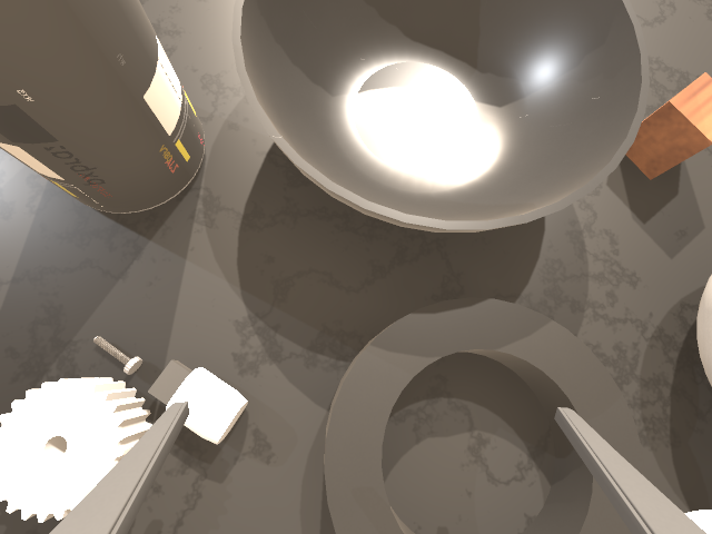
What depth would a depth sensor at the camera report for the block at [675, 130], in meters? 0.18 m
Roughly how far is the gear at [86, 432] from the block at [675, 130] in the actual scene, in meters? 0.27 m
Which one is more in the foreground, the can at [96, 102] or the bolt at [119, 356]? the can
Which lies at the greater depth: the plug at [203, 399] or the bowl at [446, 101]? the bowl
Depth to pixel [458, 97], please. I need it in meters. 0.20 m
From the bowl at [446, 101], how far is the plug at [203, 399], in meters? 0.18 m
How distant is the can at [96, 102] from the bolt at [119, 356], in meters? 0.09 m
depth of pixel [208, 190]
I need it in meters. 0.18 m
